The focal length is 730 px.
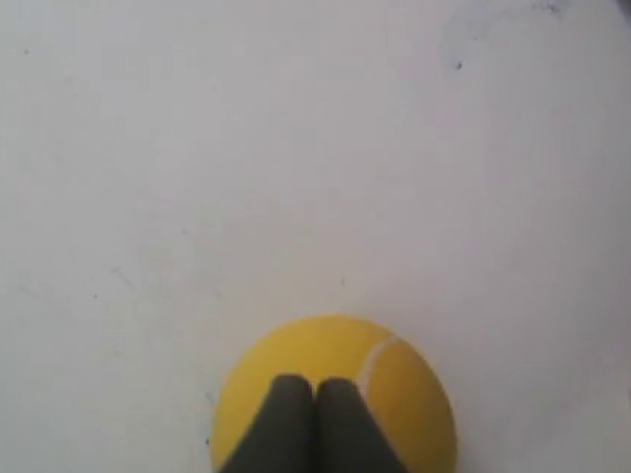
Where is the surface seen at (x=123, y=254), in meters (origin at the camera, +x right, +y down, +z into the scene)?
(-0.053, 0.005, 0.204)

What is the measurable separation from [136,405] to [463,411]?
0.093 m

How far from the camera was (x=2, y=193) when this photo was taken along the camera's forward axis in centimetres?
20.1

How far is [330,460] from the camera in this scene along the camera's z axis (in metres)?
0.090

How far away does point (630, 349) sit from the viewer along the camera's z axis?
21.9cm

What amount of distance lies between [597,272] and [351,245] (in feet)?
0.243

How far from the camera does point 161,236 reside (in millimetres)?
205

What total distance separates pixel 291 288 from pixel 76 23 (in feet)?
0.311

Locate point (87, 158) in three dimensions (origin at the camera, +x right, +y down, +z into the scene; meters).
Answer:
(-0.063, -0.021, 0.204)

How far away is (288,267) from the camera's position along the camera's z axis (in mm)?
209

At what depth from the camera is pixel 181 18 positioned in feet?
0.681

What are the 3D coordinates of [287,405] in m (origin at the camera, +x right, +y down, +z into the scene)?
(-0.004, 0.024, 0.104)

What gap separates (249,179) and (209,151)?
14 mm

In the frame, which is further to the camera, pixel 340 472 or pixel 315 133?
pixel 315 133

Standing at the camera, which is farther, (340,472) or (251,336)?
(251,336)

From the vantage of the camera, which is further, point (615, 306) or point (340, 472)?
point (615, 306)

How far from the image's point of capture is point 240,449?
9.2 cm

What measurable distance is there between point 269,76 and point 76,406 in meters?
0.106

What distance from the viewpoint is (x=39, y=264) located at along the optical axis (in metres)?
0.201

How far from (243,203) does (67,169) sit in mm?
49

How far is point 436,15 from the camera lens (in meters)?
0.216
